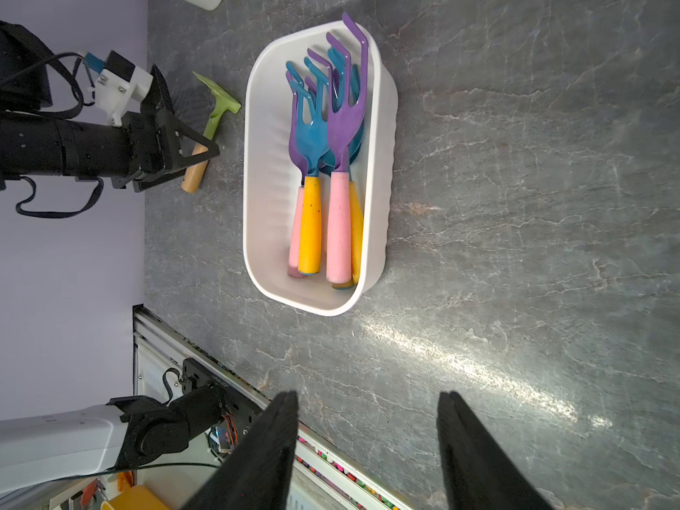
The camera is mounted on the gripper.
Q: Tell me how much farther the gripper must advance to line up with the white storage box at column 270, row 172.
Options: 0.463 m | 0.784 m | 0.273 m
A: 0.273 m
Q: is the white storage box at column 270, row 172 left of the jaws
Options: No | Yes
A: Yes
